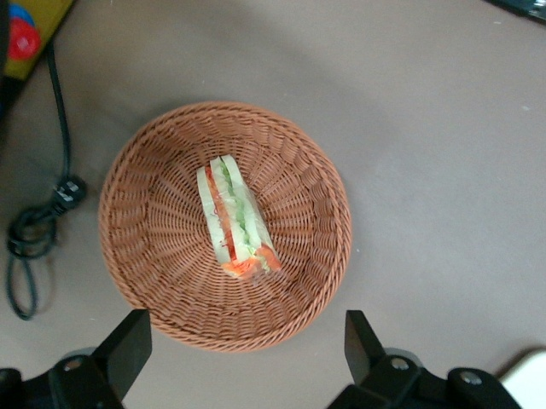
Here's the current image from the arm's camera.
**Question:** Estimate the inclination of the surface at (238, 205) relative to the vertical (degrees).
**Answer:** 36 deg.

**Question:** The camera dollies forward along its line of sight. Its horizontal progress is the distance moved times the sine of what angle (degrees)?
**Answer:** 10 deg.

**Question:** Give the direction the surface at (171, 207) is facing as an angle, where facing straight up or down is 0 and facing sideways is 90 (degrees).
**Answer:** 4 deg.

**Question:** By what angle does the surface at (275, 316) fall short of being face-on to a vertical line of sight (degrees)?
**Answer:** 63 deg.

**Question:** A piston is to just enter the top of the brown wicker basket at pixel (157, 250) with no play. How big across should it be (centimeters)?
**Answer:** 27.2 centimetres.

